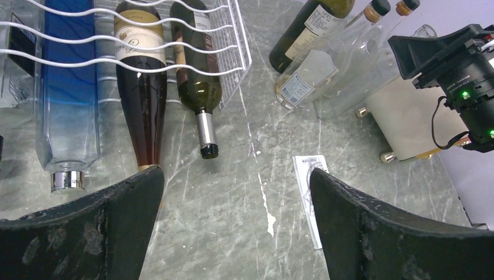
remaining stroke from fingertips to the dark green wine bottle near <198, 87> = 9.4 inches
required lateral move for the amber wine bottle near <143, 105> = left
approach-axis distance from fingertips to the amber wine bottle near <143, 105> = 7.4 inches
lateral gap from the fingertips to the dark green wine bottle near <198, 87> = left by 2.8 inches
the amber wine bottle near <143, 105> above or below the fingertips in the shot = above
